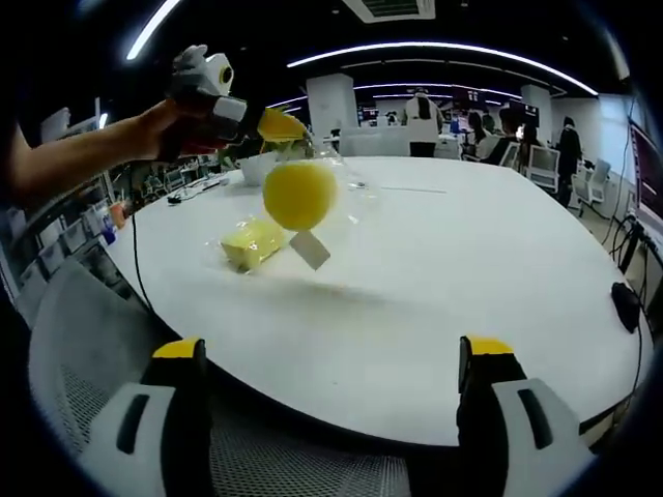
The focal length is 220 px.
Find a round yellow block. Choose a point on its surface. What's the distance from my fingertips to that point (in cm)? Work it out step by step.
Where the fingertips would meet: pixel (351, 334), depth ≈ 12.8 cm
Round yellow block: pixel (300, 188), depth ≈ 20.4 cm
Ahead = object depth - fingertip depth = 20.4 - 12.8 = 7.6 cm
Right of the fingertips ≈ -4.2 cm
Down from the fingertips ≈ -11.0 cm
Straight-line distance = sqrt(ahead^2 + right^2 + down^2) = sqrt(7.6^2 + (-4.2)^2 + (-11.0)^2) = 14.0 cm
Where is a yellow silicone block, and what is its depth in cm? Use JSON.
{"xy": [256, 240], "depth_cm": 32.5}
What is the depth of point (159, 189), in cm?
428.3
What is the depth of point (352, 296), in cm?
25.1
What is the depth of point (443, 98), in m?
4.333
